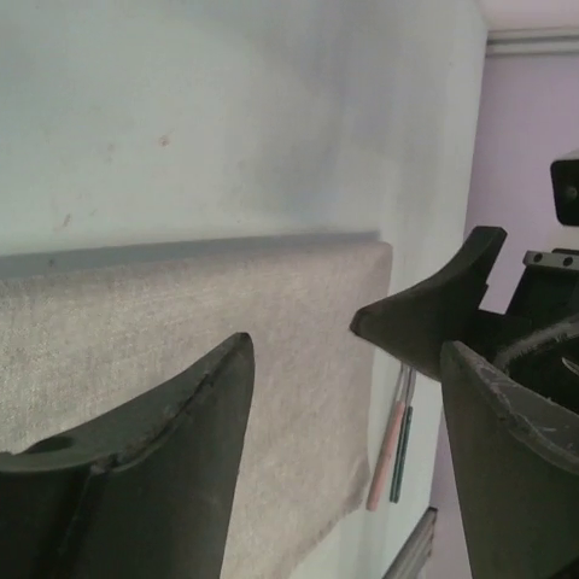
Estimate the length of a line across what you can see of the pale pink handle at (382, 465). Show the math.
Physical span ~ 11.6 cm
Endpoints: (370, 511), (401, 402)
Apparent span = sqrt((401 - 370)**2 + (511 - 402)**2) = 113 px
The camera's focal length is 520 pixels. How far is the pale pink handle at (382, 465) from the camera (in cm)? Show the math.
Distance from the camera = focal length * physical span / apparent span = 520 * 11.6 / 113 = 53.4 cm
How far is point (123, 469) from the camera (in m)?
0.065
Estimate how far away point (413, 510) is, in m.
0.712
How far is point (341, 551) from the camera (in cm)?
48.3
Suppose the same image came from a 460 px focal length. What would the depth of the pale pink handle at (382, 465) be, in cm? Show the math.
Distance from the camera = focal length * physical span / apparent span = 460 * 11.6 / 113 = 47.2 cm
